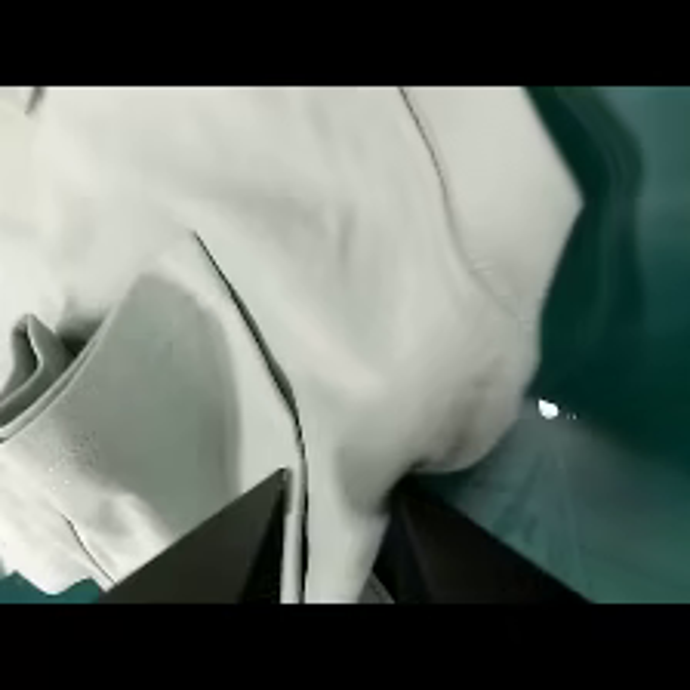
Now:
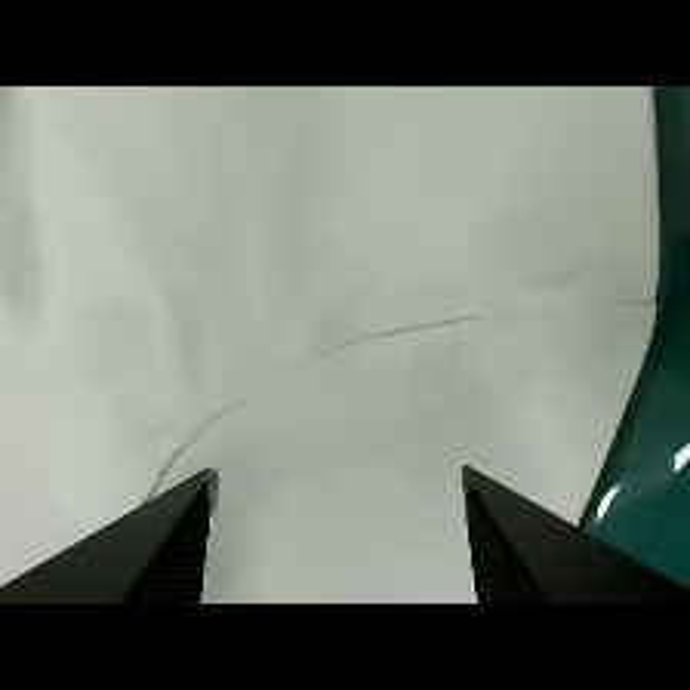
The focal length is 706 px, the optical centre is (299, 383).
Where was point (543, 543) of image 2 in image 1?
on the gripper
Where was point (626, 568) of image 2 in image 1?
on the gripper
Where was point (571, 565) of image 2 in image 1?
on the gripper
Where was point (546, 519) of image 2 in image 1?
on the gripper
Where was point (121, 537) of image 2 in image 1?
on the gripper
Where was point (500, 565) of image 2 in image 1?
on the gripper
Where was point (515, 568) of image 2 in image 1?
on the gripper
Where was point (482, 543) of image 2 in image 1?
on the gripper
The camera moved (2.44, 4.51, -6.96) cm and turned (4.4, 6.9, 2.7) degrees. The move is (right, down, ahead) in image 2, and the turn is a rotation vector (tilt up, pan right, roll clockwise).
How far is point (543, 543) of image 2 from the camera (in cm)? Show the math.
Match in image 1: it moves with the camera, so can't triangulate
Estimated depth ≈ 12.9 cm
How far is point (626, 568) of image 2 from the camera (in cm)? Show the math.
Match in image 1: it moves with the camera, so can't triangulate
Estimated depth ≈ 11.7 cm
